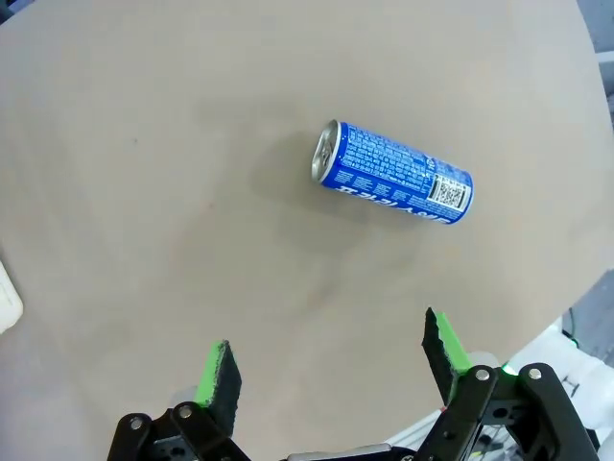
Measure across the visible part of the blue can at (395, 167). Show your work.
True size ≈ 5.0 cm
Opposite edges: (383, 204), (404, 145)
Apparent size = sqrt((404 - 383)^2 + (204 - 145)^2) = 63 px
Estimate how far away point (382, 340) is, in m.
0.342
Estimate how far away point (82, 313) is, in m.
0.262
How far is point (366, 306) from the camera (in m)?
0.329
